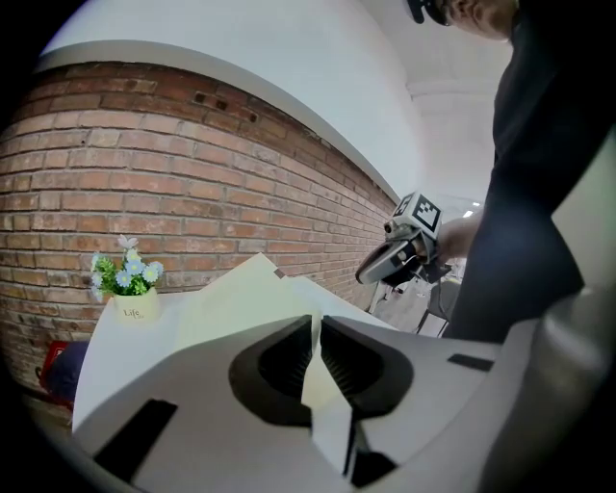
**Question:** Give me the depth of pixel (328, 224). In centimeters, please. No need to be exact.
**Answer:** about 82 centimeters

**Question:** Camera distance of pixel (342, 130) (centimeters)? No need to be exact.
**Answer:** about 51 centimeters

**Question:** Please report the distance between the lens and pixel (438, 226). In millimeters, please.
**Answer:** about 205 millimeters

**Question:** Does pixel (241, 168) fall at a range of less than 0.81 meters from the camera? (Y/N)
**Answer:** Y

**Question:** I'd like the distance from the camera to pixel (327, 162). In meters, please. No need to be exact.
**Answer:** about 0.69 meters

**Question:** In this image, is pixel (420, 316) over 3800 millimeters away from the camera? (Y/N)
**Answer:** N

